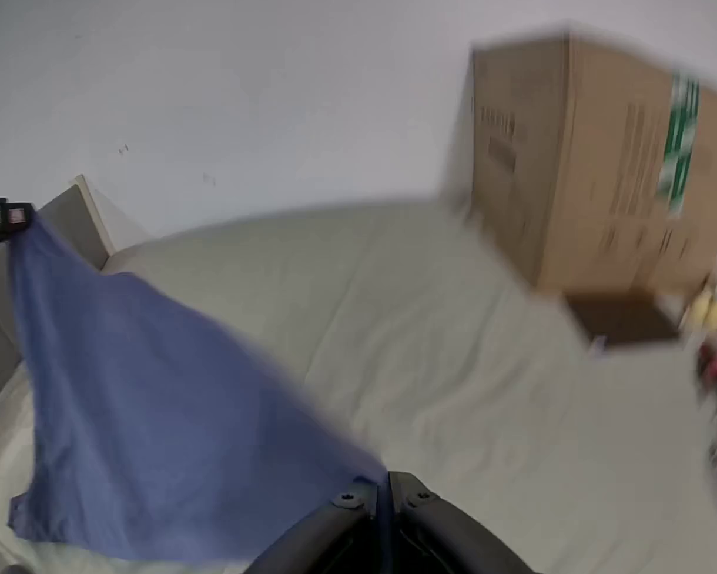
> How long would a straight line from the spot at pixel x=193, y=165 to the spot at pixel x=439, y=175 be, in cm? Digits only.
86.2
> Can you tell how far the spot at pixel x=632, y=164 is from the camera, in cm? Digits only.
44.0
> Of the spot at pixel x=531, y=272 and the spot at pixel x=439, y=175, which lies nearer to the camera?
spot at pixel x=531, y=272
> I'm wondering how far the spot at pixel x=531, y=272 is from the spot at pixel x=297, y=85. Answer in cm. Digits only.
86.7
